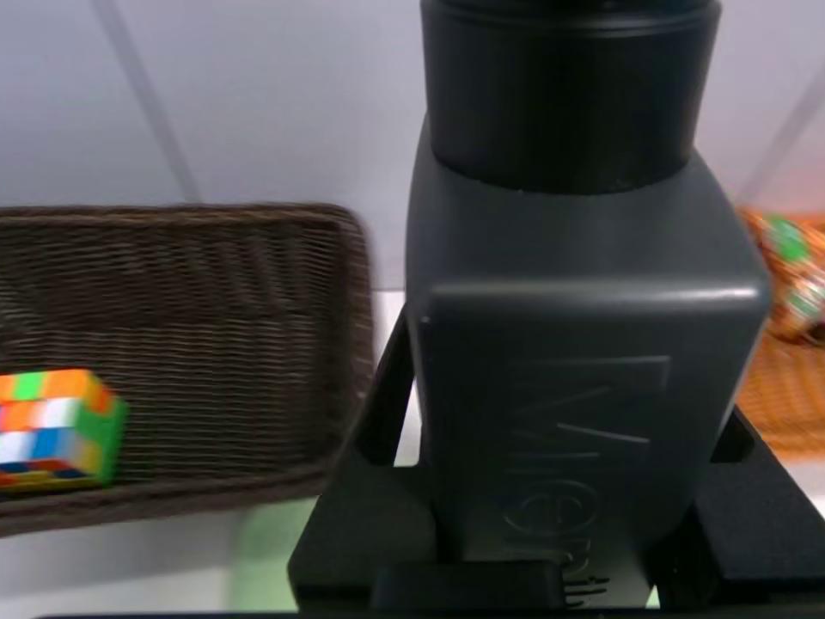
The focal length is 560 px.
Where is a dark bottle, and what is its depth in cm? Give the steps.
Position in the image: (588, 284)
Edge pixels: (407, 303), (768, 303)
Apparent size = 768 - 407 = 361 px
Real size: about 3.3 cm
Distance = focal length * real size / apparent size = 560 * 3.3 / 361 = 5.1 cm
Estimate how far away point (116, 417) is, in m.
0.365
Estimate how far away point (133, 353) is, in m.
0.410
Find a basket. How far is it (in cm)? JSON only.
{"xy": [195, 299], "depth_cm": 41.7}
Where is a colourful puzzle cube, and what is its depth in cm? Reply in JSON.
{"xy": [34, 441], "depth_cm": 31.0}
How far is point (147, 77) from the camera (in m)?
0.297
